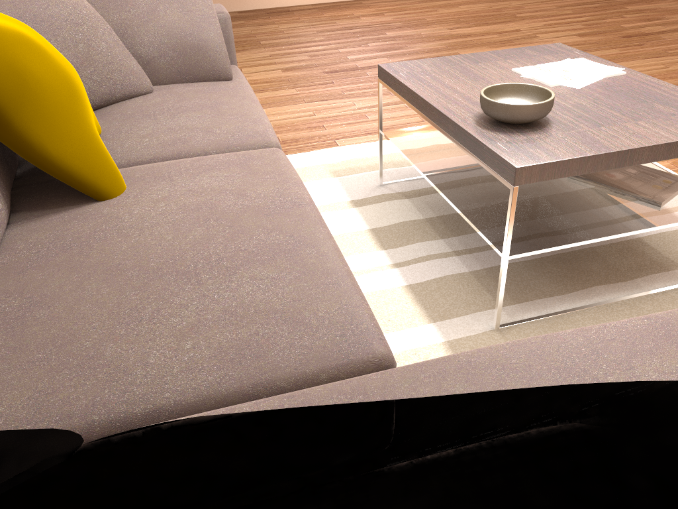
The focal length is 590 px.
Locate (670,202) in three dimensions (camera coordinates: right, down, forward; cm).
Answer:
(109, -17, 194)

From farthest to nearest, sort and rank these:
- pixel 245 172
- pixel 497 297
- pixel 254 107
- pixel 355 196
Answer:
pixel 355 196 → pixel 254 107 → pixel 497 297 → pixel 245 172

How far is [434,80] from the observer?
7.25 feet

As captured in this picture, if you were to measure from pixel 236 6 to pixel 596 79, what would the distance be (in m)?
5.44

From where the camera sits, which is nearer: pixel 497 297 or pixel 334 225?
pixel 497 297

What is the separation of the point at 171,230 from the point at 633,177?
63.9 inches

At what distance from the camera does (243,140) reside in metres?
1.79

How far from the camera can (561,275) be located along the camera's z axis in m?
2.06

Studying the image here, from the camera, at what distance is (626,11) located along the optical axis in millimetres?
5791

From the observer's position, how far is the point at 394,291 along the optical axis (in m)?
2.03

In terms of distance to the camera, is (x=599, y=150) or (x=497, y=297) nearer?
(x=599, y=150)

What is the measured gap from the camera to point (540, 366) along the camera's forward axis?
0.91m

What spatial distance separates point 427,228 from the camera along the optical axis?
238 cm

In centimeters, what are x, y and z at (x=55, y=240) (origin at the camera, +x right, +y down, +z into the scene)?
(-62, -3, 128)

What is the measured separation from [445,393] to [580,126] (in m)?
1.21

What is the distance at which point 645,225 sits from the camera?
1818 millimetres

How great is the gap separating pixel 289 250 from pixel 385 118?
96.5 inches

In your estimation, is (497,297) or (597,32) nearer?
(497,297)

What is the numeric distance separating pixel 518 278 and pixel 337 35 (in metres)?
4.03

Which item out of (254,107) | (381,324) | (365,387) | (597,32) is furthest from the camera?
(597,32)

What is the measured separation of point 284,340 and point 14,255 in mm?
668

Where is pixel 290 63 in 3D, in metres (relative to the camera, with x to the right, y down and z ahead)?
(-0.38, -1.51, 4.65)

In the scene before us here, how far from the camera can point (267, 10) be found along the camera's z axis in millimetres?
6653
